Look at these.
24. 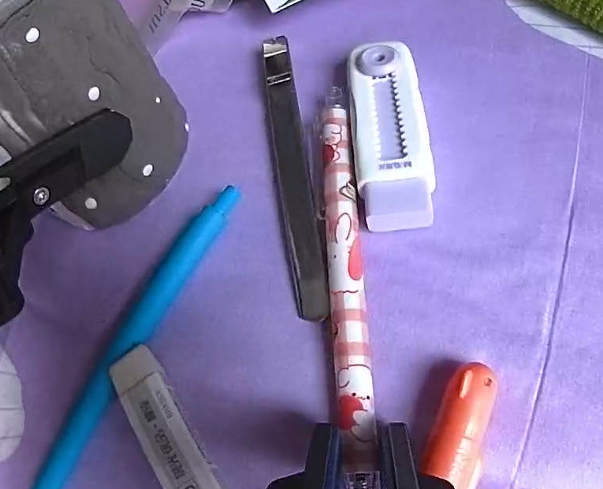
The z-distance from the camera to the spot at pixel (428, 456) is 11.2 cm.
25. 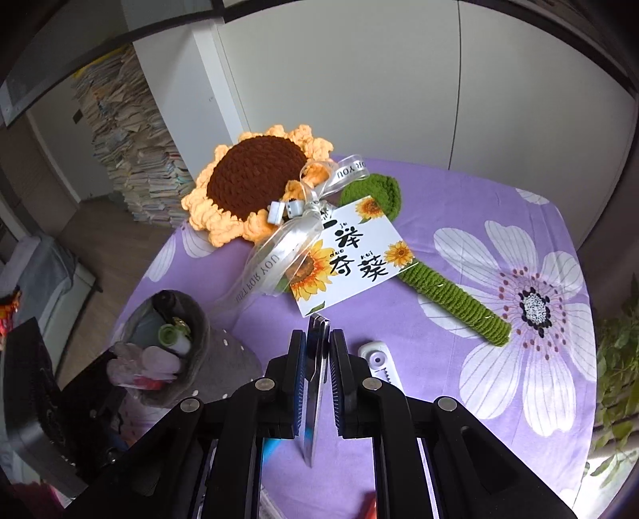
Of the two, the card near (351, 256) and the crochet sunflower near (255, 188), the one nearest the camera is the card.
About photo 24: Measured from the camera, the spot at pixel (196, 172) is 18.4 cm away.
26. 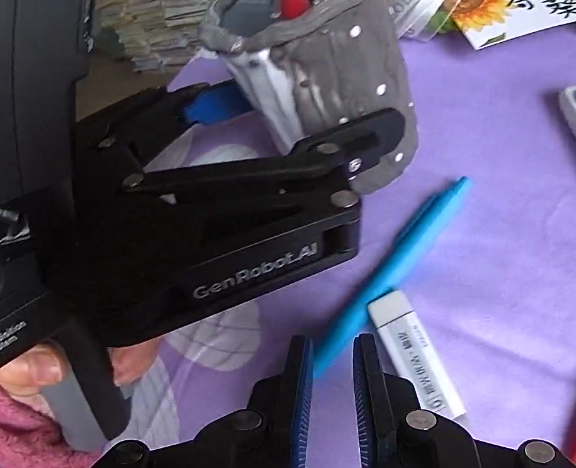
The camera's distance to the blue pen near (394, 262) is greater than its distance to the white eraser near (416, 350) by 2.3 cm.
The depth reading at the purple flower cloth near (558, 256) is 13.4 cm.
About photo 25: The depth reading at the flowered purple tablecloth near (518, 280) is 19.8 cm.
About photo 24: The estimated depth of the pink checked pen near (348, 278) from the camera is 14.3 cm.
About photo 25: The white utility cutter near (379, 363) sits 17.1 cm from the camera.
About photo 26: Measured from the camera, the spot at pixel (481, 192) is 16.2 cm away.
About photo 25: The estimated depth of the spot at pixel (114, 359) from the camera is 8.1 cm.
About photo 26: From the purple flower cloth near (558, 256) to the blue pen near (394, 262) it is 7.2 cm.
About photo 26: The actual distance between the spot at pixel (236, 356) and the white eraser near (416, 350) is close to 8.4 cm.
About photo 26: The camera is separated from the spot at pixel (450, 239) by 15.8 cm.
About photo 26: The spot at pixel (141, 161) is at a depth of 16.0 cm.
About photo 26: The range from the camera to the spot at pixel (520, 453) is 6.3 cm.
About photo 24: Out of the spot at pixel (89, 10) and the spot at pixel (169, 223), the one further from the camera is the spot at pixel (169, 223).
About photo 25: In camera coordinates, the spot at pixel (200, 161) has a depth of 64.6 cm.
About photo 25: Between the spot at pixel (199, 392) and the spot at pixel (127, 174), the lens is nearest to the spot at pixel (199, 392).
